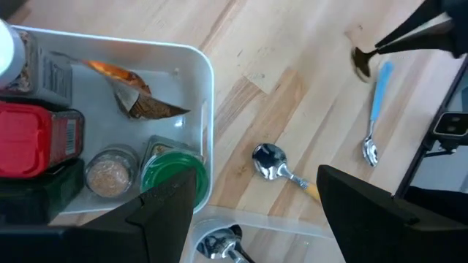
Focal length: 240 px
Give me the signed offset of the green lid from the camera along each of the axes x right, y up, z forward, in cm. -4.3, -2.0, 15.9
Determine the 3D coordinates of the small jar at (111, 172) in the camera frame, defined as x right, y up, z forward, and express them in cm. -10.2, -3.2, 19.2
